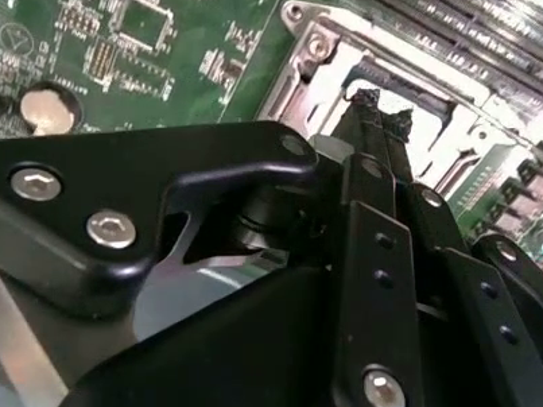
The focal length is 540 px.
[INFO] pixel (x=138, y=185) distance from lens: 8.4 cm
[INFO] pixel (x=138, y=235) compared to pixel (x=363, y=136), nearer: pixel (x=138, y=235)
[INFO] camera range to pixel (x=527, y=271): 10.9 cm
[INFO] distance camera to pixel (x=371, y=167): 11.8 cm
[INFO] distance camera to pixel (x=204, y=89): 20.2 cm
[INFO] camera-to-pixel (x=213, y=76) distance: 19.9 cm
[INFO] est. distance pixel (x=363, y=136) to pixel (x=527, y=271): 5.1 cm
